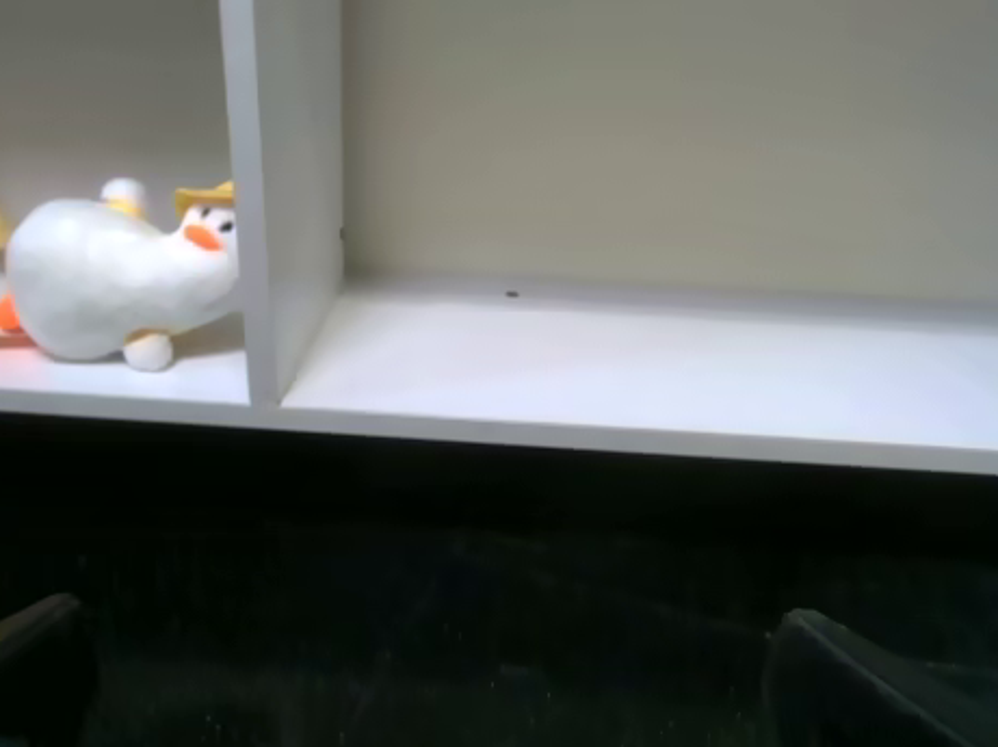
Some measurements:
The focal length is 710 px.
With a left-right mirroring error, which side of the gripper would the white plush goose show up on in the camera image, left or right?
Right.
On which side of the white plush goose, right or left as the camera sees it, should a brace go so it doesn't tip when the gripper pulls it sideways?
Right.
